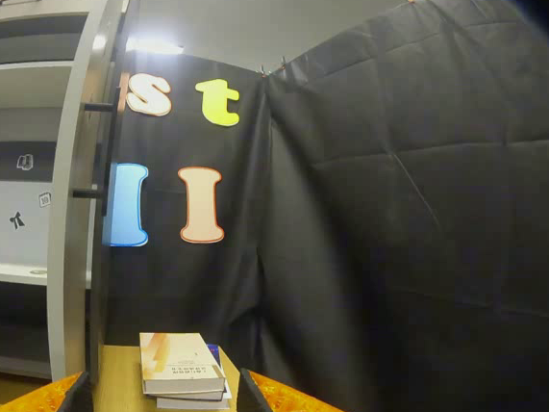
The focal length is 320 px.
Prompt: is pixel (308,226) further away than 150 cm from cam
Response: No.

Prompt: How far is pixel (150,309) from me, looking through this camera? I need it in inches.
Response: About 37.8 in.

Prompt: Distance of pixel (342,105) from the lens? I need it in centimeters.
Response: About 98.8 cm.

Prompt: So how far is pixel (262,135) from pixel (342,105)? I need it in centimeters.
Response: About 44.9 cm.

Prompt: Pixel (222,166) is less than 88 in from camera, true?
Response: Yes.

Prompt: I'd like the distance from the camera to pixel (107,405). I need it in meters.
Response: About 0.451 m.

